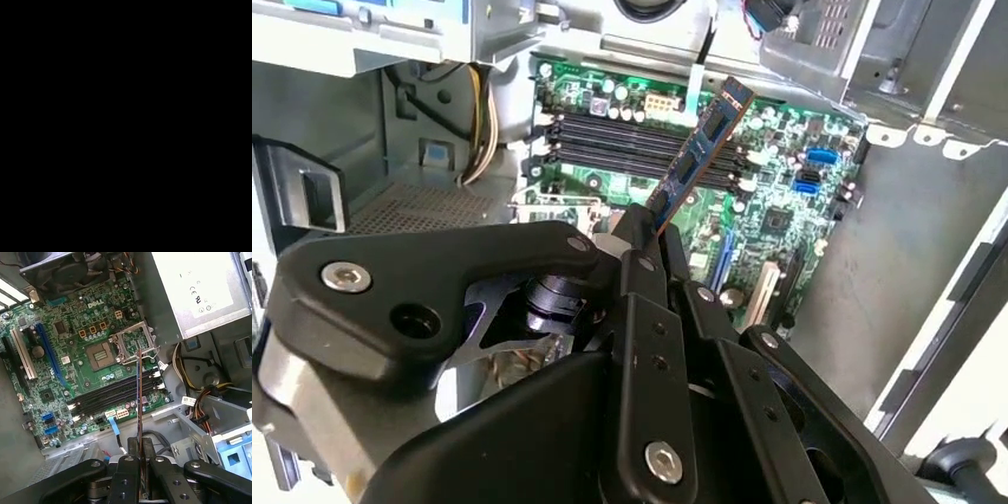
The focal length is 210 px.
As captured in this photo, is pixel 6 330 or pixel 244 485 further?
pixel 6 330

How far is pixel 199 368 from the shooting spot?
0.36m

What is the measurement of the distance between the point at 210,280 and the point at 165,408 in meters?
0.22

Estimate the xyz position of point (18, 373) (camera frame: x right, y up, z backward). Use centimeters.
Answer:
(-18.1, 0.8, -34.7)

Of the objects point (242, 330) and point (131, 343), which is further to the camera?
point (131, 343)

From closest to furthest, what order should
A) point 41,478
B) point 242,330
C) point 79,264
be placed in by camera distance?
point 79,264 < point 242,330 < point 41,478

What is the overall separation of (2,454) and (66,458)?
97 mm

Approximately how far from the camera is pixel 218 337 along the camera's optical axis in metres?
0.34

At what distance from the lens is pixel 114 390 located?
35.0cm

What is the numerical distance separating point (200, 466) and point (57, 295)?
0.915 ft

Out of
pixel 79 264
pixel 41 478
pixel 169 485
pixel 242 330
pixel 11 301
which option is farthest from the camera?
pixel 11 301

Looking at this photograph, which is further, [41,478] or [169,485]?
[41,478]

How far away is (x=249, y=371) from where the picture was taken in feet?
0.90

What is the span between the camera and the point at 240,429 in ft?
0.69

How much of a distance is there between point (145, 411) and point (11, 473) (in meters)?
0.22

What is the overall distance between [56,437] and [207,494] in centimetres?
30.9

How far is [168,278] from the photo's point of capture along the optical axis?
20.7 cm

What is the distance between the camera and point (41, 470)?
0.32 m

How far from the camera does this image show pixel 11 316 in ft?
1.13

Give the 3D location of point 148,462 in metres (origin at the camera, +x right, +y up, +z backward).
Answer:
(0.013, -0.048, -0.118)

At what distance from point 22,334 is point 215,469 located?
0.35m

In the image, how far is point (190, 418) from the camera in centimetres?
34.0

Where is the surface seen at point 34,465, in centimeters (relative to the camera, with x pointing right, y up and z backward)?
(-14.8, -14.1, -33.1)
